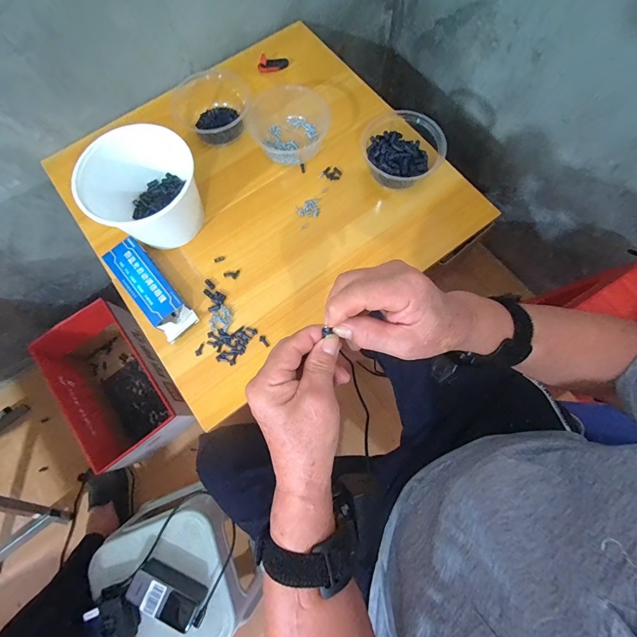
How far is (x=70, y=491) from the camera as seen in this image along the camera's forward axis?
37.81 inches

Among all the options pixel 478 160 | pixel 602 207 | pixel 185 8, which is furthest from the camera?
pixel 478 160

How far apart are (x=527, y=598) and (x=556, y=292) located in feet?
2.614

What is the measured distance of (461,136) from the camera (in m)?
0.889

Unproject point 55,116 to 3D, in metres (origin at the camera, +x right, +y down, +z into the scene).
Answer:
(-0.459, -0.352, 0.569)

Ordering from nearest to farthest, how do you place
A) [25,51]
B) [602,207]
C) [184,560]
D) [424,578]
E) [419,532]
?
[424,578]
[419,532]
[25,51]
[184,560]
[602,207]

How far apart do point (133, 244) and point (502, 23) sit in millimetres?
804

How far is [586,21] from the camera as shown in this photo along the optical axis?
53.2cm

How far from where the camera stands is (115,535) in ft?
2.277

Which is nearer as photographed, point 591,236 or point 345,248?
point 345,248

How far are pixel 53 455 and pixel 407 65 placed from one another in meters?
1.498

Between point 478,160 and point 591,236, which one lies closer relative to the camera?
point 591,236

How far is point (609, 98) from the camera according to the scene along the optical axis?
60.3cm

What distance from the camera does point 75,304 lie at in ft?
3.041

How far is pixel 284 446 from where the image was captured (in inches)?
9.32

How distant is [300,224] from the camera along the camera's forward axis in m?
0.557

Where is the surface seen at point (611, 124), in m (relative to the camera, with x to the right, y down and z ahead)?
(0.566, -0.375, 0.628)

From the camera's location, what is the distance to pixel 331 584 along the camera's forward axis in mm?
231

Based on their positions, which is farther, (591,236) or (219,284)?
(591,236)

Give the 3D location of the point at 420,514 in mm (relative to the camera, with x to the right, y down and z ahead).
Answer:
(107, 205, 341)

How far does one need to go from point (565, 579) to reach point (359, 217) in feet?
1.621

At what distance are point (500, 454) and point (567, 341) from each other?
0.418 feet

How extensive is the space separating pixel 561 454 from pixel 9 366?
1313 millimetres
